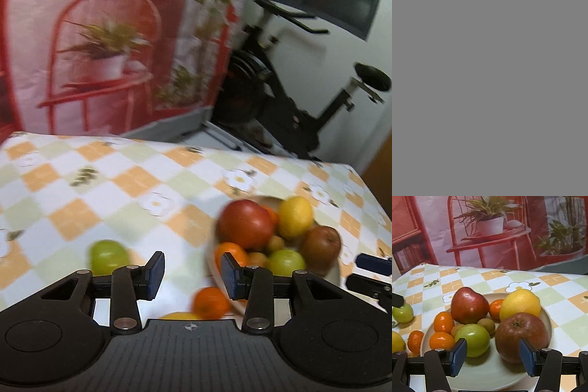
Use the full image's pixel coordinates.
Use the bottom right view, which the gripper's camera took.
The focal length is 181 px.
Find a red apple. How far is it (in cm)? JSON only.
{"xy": [469, 305], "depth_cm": 27.0}
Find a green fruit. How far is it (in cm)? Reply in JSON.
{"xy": [473, 338], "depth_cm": 22.4}
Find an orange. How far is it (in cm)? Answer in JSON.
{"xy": [416, 341], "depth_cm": 26.0}
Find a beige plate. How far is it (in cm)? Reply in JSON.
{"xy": [495, 374], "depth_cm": 21.6}
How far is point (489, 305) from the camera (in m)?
0.291
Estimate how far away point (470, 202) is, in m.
0.768
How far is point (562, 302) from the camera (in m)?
0.314
